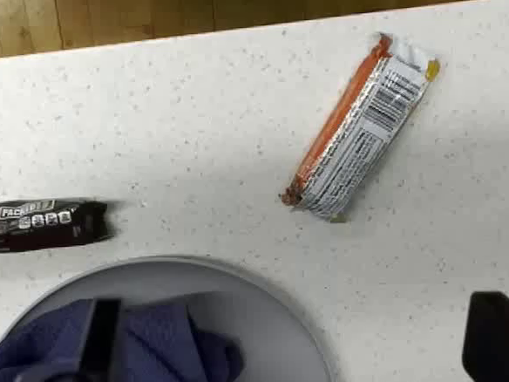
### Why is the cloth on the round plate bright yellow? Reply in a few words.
It's dark blue, not yellow.

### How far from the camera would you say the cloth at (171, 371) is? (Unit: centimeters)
about 39.0 cm

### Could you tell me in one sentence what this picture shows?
Two wrapped bars lie on a speckled white surface near a round grey plate holding a dark blue cloth, with black gripper fingers in view.

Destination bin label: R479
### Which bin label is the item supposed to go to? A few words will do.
Bin R479

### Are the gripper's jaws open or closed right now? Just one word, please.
Open

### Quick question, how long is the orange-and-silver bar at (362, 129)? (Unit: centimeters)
about 12.0 cm

